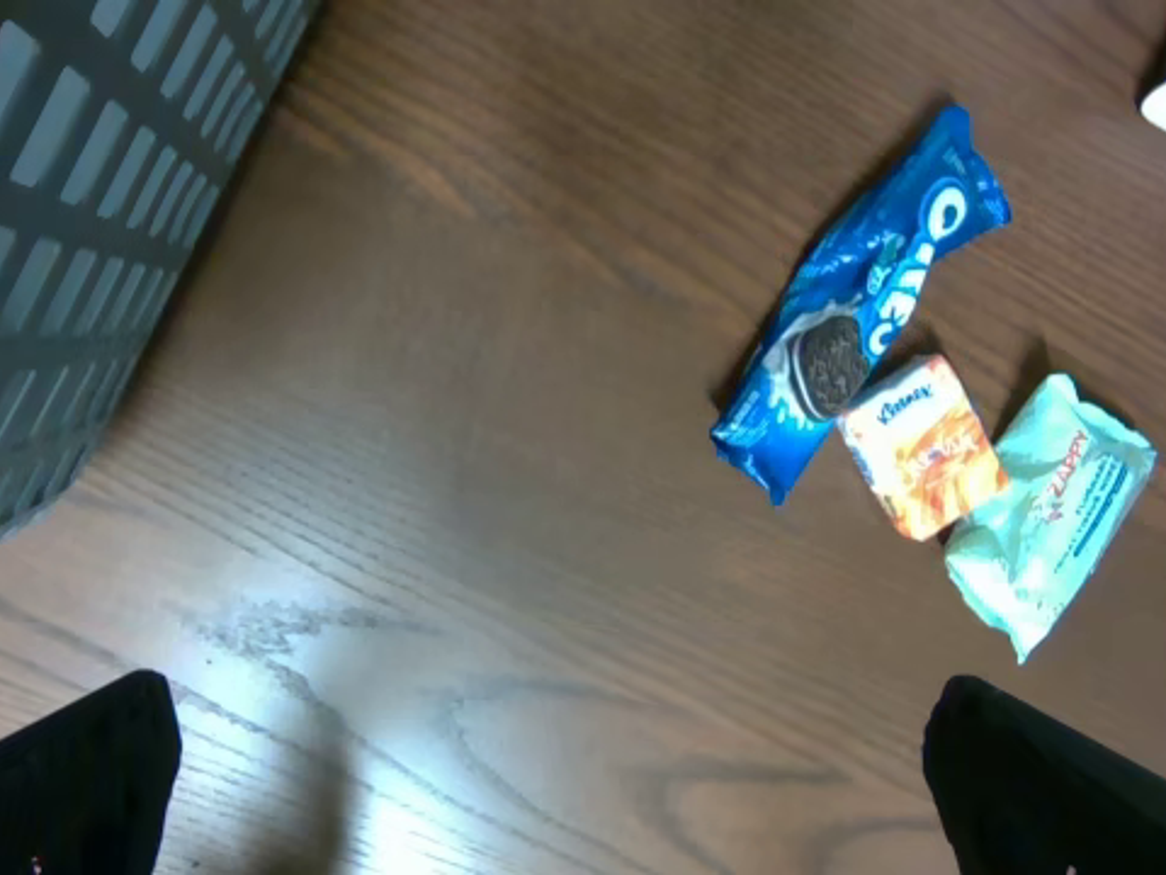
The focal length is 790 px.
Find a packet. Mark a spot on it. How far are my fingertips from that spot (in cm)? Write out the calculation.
Where the fingertips would meet: at (539, 718), depth ≈ 9.5 cm
Packet: at (938, 202), depth ≈ 34.2 cm
Ahead = object depth - fingertip depth = 34.2 - 9.5 = 24.7 cm
Right of the fingertips ≈ 17.2 cm
Down from the fingertips ≈ -13.6 cm
Distance = √(ahead² + right² + down²) = √(24.7² + 17.2² + (-13.6)²) = 33.0 cm
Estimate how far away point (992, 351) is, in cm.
39.1
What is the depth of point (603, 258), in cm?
36.5
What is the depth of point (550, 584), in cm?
37.7
